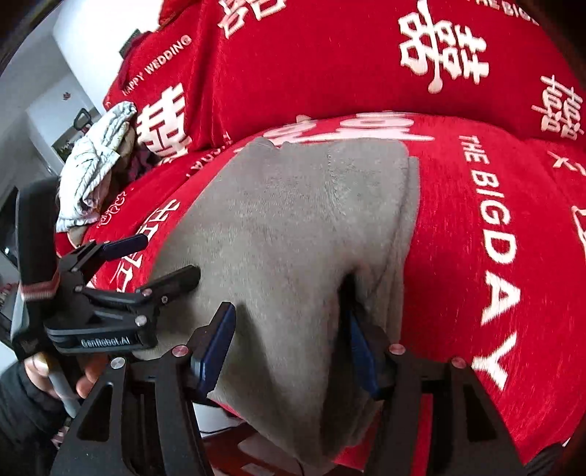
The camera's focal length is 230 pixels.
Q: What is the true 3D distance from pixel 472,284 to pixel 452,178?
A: 12.2 cm
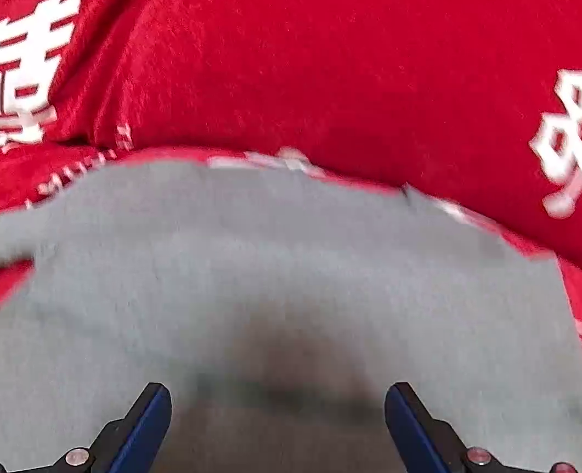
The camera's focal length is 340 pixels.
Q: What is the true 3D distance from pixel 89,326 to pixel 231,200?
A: 16.2 cm
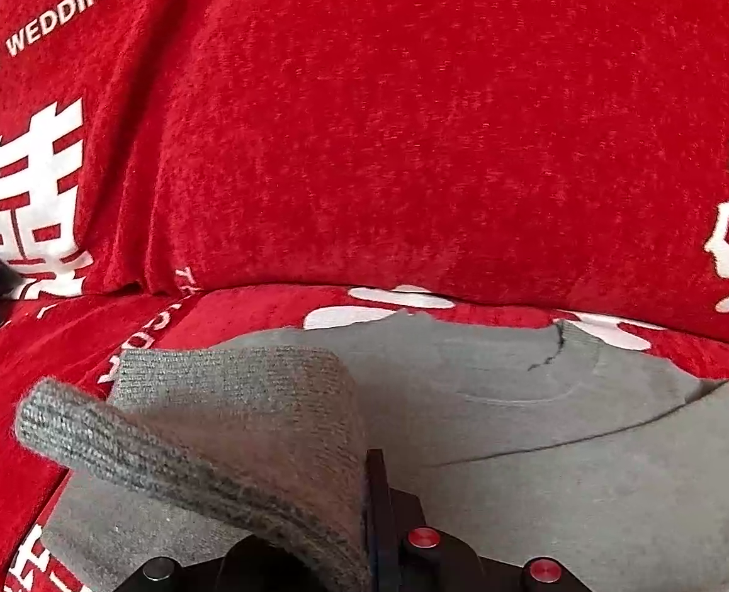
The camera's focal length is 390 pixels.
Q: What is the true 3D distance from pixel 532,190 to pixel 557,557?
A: 23.3 cm
